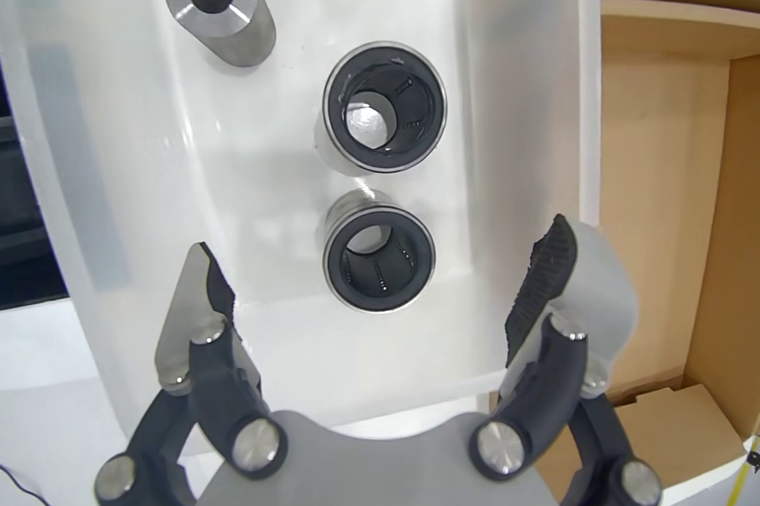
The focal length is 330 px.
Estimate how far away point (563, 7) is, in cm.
11.5
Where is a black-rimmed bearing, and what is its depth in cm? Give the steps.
Pixel: (396, 73)
Edge pixels: (384, 43), (384, 172)
Size in the image = 172 − 43 = 129 px
True size ≈ 5.1 cm
Distance = focal length × true size ÷ size in the image = 330 × 5.1 ÷ 129 = 13.0 cm
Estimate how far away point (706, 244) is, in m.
0.265
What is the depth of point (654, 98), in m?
0.227
